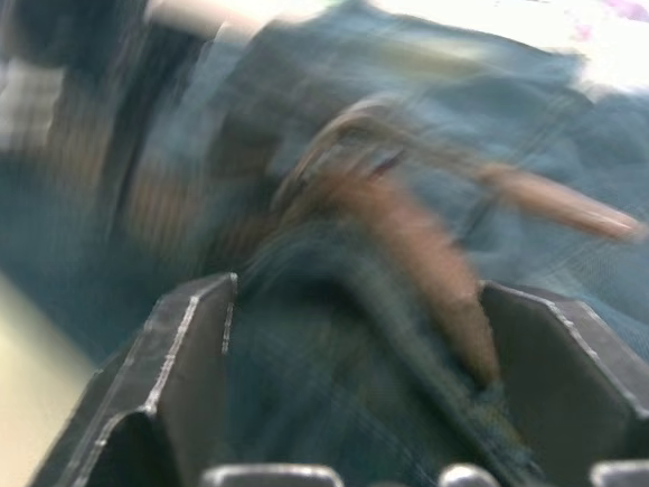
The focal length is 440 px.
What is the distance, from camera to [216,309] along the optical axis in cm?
7.7

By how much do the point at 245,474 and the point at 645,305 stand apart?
190mm

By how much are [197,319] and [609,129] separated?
280 millimetres

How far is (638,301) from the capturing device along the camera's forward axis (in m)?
0.178

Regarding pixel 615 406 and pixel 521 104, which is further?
pixel 521 104

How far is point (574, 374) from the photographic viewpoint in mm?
62

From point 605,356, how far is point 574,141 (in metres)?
0.232

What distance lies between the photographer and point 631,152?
0.250 meters

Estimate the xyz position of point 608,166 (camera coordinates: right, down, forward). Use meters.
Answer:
(0.160, -0.043, 0.241)

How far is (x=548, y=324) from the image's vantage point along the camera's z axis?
0.069 meters

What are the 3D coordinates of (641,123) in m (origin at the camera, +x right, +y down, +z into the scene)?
(0.201, -0.076, 0.270)

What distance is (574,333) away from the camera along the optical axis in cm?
6.4

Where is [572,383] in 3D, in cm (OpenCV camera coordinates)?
(3.6, 2.0, 6.2)

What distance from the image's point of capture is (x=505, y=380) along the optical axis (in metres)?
0.082

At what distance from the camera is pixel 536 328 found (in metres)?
0.073

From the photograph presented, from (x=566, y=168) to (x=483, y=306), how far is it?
0.615 ft

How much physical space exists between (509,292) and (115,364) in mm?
68

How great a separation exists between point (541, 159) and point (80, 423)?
0.253 metres

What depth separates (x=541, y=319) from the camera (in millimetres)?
72

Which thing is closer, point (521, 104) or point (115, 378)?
point (115, 378)
